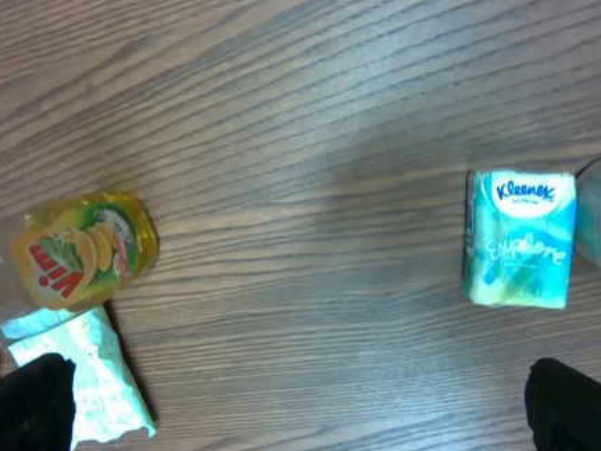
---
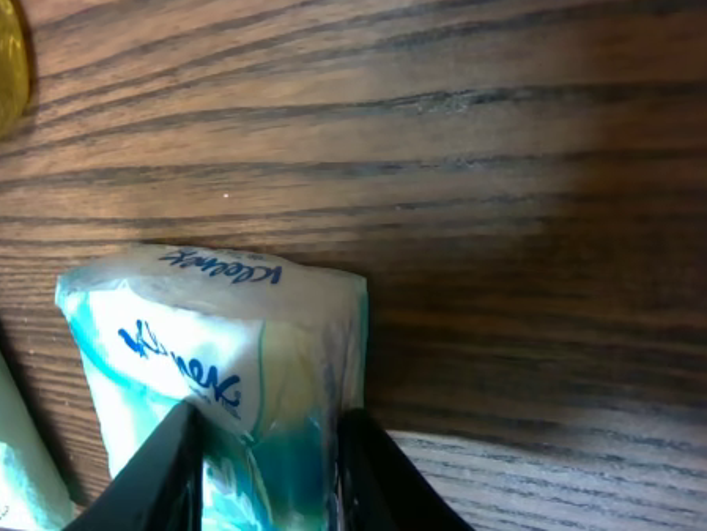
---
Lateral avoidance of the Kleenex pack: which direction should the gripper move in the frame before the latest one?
Left
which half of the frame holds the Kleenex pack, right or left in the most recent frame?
Left
